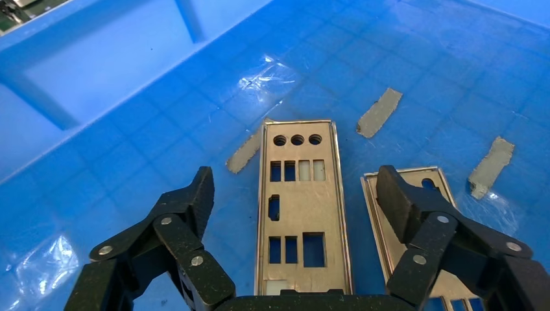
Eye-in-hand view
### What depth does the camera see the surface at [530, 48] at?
Roughly 21.2 cm from the viewpoint.

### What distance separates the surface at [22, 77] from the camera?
I'd estimate 18.2 cm.

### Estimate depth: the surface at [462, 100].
The surface at [462, 100] sits about 19.6 cm away.

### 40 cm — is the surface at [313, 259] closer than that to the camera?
yes

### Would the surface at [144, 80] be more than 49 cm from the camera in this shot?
no

